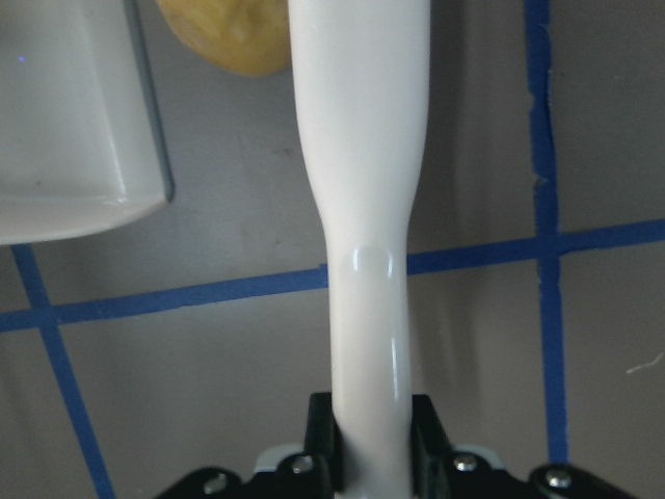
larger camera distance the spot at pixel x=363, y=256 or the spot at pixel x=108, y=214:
the spot at pixel x=108, y=214
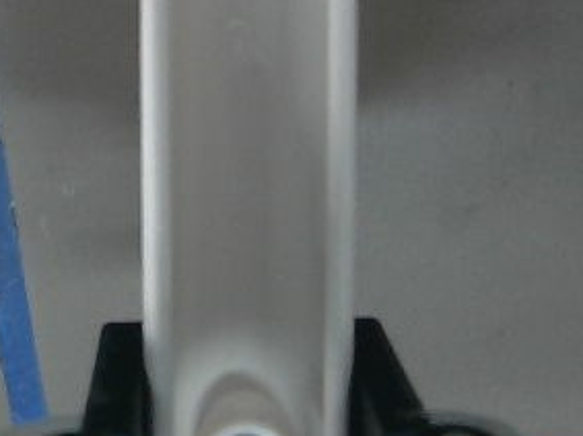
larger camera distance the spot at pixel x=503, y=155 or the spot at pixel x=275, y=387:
the spot at pixel x=503, y=155
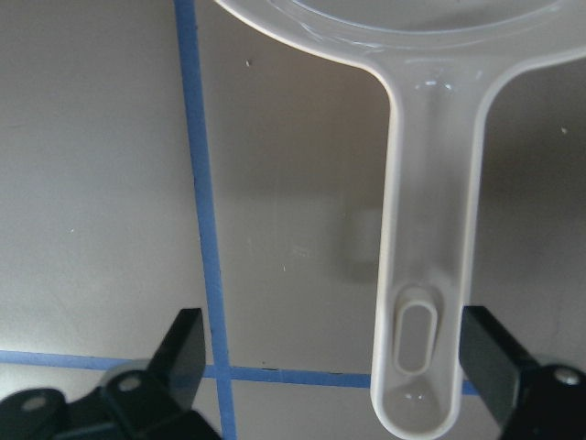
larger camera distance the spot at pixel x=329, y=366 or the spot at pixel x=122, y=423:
the spot at pixel x=329, y=366
